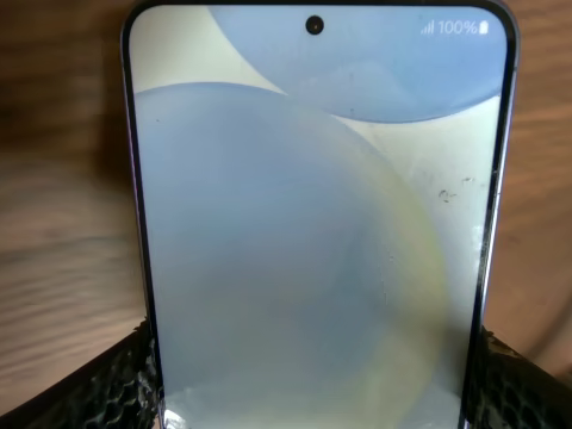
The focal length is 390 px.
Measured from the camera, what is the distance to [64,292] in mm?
130

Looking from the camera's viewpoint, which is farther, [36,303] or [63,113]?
[36,303]

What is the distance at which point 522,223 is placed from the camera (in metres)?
0.227

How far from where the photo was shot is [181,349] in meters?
0.094

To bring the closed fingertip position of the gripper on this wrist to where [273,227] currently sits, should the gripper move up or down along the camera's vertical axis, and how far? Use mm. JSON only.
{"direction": "up", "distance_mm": 31}

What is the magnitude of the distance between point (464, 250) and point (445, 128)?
27 mm

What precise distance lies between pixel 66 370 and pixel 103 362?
0.086 meters

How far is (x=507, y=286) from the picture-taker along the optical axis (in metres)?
0.263

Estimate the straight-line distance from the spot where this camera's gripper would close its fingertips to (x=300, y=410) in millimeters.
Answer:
16

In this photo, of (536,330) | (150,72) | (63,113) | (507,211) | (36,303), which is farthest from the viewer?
(536,330)

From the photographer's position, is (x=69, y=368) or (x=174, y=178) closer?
(x=174, y=178)

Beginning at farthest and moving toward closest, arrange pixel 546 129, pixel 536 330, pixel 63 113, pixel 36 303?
pixel 536 330 → pixel 546 129 → pixel 36 303 → pixel 63 113

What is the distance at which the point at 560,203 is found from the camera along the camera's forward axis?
0.772 ft

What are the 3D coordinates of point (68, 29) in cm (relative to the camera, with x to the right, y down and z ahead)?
(-5.1, -4.4, 9.5)

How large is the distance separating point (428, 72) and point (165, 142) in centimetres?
5.5

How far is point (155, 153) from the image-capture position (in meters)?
0.083

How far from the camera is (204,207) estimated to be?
85 millimetres

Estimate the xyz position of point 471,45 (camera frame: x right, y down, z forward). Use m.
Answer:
(0.035, -0.032, 0.071)

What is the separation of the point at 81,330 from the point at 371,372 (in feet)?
0.338

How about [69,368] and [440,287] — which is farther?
[69,368]

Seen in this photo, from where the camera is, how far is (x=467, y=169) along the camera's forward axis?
78 mm

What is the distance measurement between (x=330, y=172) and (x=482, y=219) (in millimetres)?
34

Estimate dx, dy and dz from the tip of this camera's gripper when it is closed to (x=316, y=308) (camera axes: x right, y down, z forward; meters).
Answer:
(0.000, -0.012, -0.006)

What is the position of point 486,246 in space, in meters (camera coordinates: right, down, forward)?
(0.044, 0.007, 0.082)

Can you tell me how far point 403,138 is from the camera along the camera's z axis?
78 millimetres

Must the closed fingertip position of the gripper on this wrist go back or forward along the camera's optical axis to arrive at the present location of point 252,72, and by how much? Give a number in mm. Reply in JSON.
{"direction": "back", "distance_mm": 18}
